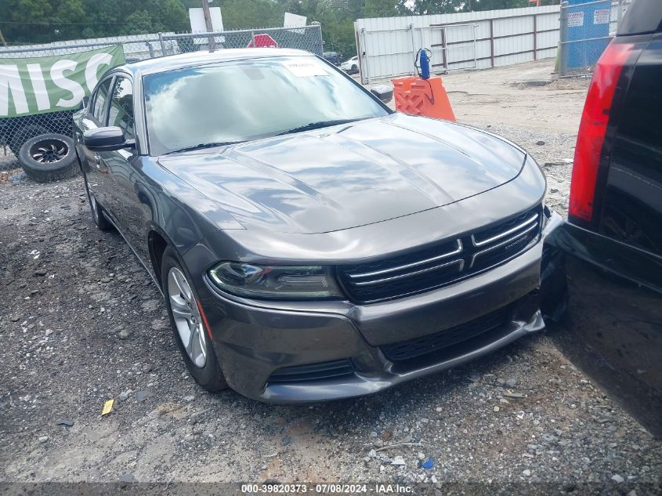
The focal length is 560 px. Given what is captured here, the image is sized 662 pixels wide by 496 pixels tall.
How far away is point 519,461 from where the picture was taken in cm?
220

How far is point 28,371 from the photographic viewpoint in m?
3.37

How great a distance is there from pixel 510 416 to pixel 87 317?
299cm

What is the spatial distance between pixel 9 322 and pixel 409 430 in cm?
314

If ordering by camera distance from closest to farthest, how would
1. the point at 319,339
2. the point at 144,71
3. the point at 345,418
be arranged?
the point at 319,339
the point at 345,418
the point at 144,71

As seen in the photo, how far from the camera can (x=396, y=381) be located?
229 centimetres

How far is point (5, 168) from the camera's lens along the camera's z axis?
10211mm

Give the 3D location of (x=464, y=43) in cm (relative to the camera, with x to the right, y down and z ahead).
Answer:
(602, -918, 2492)

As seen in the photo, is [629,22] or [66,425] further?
[66,425]

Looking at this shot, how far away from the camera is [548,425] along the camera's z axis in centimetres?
238

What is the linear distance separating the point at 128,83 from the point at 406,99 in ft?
19.1

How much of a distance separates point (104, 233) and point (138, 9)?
70.8 m

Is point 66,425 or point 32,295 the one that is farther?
point 32,295

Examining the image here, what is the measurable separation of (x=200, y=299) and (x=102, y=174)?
2.43 m

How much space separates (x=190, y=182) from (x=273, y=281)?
2.80ft

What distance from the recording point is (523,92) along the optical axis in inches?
550

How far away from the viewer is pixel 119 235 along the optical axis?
5.65 m

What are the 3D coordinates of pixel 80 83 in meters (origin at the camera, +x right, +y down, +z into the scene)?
(-4.21, -2.77, 9.33)

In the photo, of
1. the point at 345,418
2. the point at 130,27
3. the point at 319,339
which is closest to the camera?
the point at 319,339

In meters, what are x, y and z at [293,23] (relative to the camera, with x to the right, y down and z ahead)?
(-1.20, -7.18, 17.78)

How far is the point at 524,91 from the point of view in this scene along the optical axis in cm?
1410

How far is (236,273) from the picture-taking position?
2273 millimetres

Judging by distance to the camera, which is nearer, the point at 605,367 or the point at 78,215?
the point at 605,367
